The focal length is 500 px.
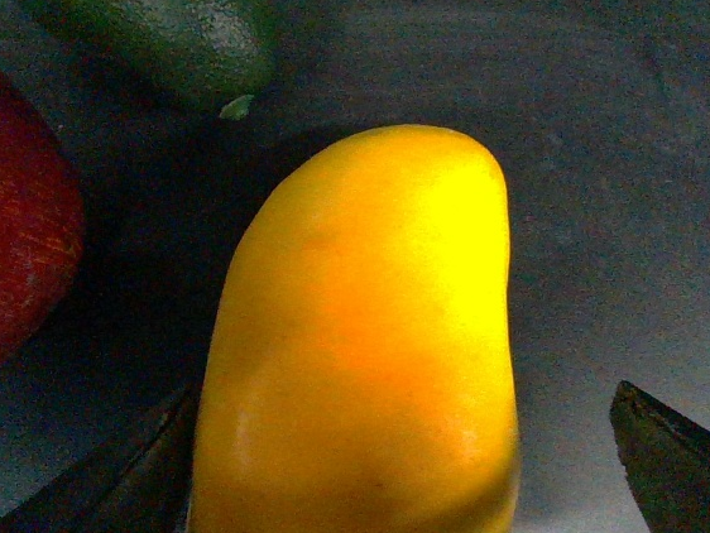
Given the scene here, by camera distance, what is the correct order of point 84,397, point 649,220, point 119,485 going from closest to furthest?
1. point 119,485
2. point 84,397
3. point 649,220

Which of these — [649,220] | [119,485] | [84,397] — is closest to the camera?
[119,485]

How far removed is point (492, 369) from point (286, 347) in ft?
0.11

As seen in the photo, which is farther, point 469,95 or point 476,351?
point 469,95

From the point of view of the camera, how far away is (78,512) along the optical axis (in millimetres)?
65

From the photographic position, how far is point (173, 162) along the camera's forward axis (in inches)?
5.29

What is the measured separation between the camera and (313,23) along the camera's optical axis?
0.14 metres

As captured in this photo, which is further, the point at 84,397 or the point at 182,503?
the point at 84,397

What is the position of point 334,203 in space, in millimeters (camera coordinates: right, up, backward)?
(-4, 10, -85)

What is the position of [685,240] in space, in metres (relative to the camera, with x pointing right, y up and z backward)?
(0.094, 0.007, -0.143)

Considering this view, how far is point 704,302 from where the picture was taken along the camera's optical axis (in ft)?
0.46

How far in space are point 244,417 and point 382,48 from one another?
0.11 metres

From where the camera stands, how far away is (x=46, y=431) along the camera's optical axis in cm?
11.9

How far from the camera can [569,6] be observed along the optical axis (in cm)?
15.5

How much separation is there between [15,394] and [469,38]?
15.5 centimetres

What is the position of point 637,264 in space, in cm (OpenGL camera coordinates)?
(7.9, 0.0, -14.0)

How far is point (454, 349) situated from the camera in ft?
0.26

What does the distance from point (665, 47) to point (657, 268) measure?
0.232 feet

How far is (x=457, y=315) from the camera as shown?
0.264ft

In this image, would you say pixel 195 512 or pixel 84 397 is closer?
pixel 195 512

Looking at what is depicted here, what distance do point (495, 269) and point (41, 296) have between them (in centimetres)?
8.5

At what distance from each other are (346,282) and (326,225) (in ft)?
0.04

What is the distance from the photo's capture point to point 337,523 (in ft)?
0.23
